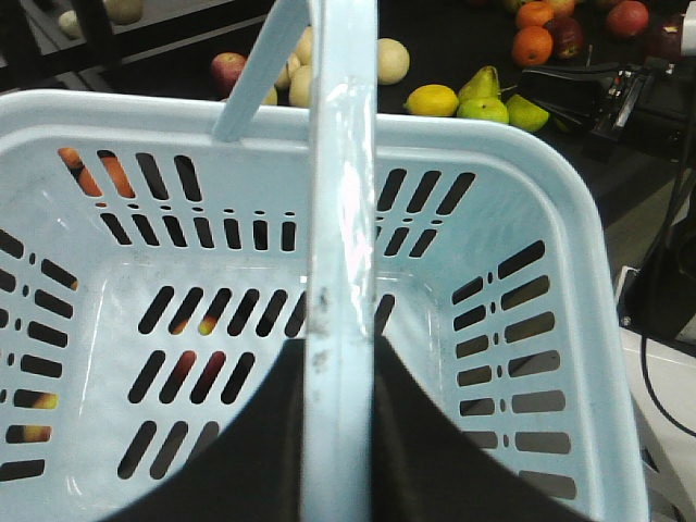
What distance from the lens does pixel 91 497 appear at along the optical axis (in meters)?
0.30

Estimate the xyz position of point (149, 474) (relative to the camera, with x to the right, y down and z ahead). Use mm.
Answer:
(-104, 133, 307)

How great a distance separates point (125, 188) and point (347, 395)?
22.8cm

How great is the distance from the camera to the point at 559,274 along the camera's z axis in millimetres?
231

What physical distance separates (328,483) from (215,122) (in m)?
0.17

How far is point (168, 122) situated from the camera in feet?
0.76

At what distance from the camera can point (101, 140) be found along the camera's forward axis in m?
0.24

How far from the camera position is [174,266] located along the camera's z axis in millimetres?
345

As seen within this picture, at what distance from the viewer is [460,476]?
0.07 meters

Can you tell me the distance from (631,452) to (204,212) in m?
0.23

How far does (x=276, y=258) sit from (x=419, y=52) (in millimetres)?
868

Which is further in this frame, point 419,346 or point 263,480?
point 419,346

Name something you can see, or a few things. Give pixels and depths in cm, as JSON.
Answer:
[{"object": "handle", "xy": [343, 163], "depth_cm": 10.1}]

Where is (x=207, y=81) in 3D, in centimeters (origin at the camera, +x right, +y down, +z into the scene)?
(-24.0, -29.9, 102.6)

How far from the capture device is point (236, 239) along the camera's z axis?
33.4 centimetres

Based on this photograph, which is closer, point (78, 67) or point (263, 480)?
point (263, 480)

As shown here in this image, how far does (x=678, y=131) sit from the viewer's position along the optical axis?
0.39 metres

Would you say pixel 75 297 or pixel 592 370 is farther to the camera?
pixel 75 297
